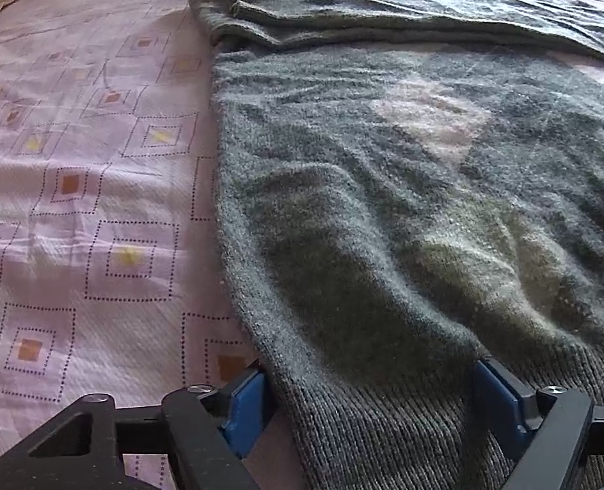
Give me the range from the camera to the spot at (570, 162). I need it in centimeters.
21.7

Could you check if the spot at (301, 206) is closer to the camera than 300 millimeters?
Yes

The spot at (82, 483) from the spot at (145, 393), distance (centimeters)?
8.5

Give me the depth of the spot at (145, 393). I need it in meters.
0.147

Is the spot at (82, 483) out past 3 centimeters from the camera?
Yes

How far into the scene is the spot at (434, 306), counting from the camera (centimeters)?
16.4

